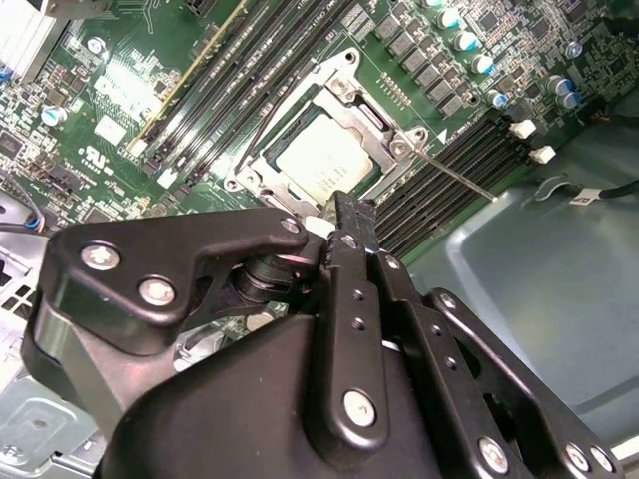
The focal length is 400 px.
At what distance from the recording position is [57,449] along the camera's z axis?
217 mm

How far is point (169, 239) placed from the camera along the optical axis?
0.279 feet

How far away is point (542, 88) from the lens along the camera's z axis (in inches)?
8.10

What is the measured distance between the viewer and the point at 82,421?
0.675 feet

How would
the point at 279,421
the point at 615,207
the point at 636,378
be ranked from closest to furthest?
the point at 279,421
the point at 636,378
the point at 615,207

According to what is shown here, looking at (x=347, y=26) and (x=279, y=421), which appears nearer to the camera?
(x=279, y=421)

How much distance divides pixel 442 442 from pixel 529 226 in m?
0.17

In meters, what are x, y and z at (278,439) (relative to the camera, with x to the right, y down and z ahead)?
(-0.006, 0.032, 0.061)

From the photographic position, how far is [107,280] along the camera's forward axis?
68 mm

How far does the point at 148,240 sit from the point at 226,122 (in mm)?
142

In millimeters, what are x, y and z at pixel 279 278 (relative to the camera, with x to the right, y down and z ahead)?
(-11, 12, 114)

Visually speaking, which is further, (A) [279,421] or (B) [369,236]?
(B) [369,236]

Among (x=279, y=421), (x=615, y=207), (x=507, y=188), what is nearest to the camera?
(x=279, y=421)

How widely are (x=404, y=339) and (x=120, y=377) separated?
62mm

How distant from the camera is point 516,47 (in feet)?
0.64

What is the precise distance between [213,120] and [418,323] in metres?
0.16

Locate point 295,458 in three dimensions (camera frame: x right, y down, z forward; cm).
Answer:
(-0.4, 3.4, 6.0)

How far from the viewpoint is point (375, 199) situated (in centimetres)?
23.5

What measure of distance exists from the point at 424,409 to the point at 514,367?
1.49 inches

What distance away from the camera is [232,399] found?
0.210 ft

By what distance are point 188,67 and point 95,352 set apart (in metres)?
0.17

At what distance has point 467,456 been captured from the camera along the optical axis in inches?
2.53

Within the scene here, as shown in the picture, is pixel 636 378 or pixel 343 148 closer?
pixel 636 378
